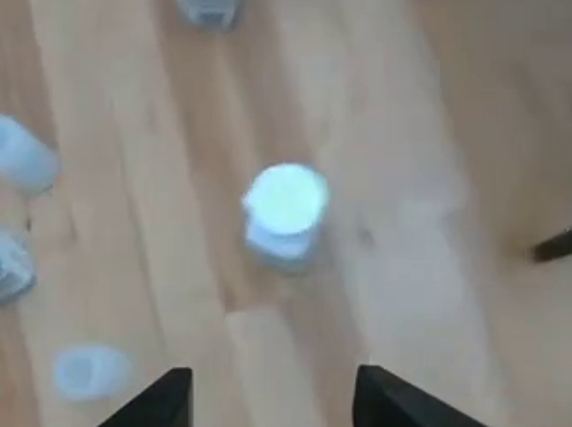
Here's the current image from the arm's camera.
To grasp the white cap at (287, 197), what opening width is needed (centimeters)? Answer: 4.1 cm
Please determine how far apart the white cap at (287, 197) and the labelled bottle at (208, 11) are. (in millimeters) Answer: 170 mm
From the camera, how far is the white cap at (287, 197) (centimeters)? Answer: 30.1 cm
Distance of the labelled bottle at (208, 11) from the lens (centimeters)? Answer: 38.6 cm
